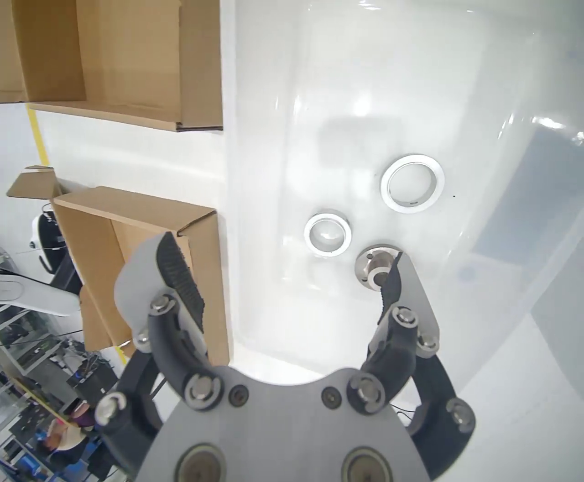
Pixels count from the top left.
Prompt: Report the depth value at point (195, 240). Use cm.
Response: 23.6

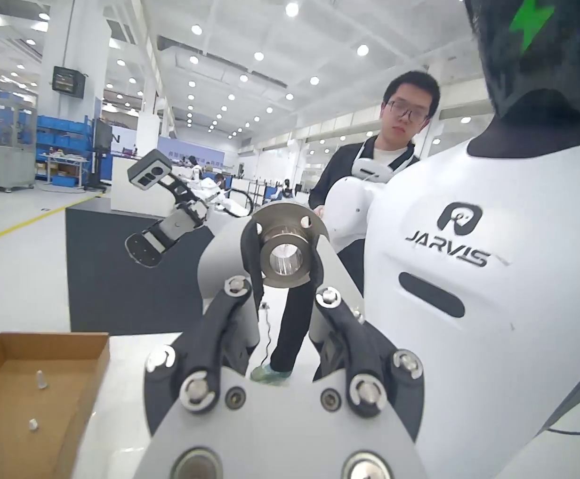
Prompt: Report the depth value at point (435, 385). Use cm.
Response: 21.7

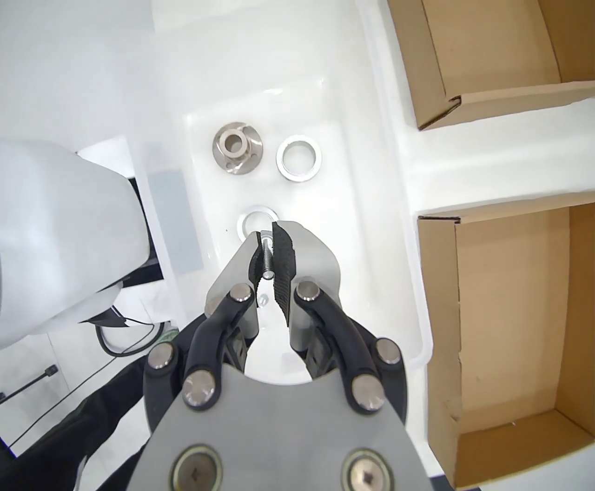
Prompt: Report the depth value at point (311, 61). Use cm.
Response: 23.9

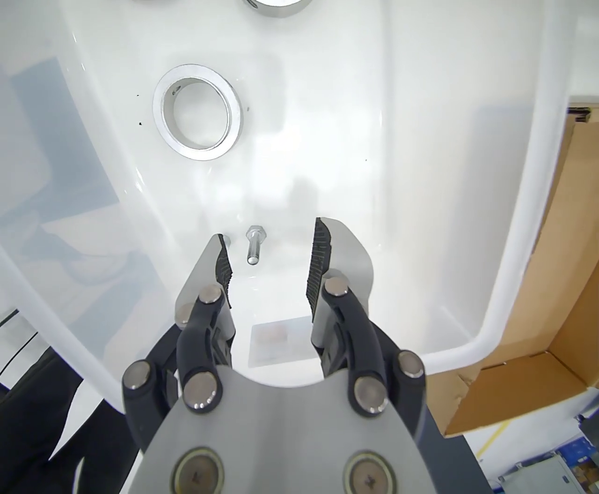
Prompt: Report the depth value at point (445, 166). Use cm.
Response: 16.1

